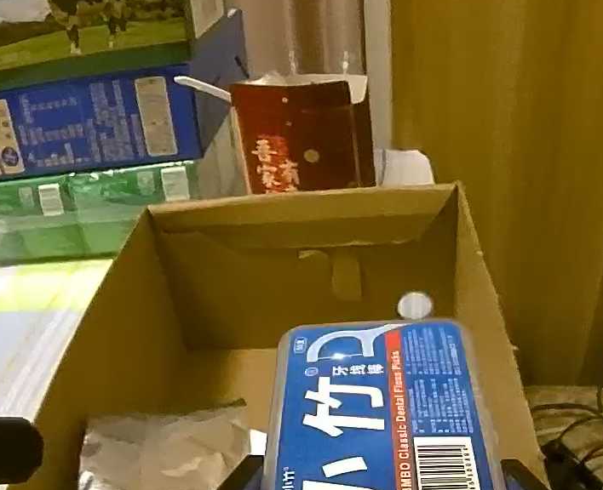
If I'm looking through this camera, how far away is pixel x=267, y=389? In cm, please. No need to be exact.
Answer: 45 cm
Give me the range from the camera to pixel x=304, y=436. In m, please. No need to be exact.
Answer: 0.13 m
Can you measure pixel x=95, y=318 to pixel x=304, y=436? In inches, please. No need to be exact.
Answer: 9 in
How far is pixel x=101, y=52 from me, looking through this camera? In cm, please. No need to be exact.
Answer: 52 cm
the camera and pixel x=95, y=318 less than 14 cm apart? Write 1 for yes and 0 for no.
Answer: 0
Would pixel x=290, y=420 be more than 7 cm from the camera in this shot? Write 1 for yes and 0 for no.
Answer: 1
